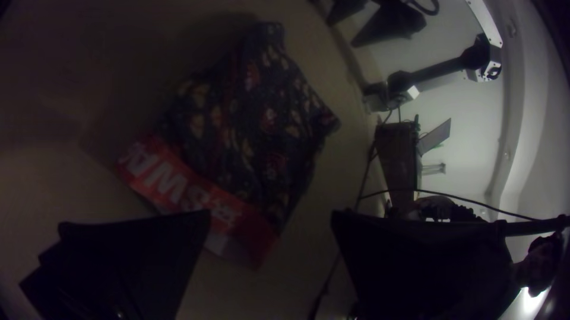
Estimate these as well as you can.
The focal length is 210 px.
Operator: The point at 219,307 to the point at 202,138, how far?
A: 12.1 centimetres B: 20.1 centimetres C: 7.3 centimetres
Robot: B: 20.1 centimetres
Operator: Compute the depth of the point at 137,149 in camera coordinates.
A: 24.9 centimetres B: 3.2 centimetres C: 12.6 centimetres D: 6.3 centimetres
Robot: C: 12.6 centimetres
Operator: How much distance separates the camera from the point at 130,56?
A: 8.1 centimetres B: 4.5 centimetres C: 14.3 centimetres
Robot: C: 14.3 centimetres
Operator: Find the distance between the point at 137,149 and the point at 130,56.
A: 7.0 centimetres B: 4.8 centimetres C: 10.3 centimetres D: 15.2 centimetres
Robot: C: 10.3 centimetres
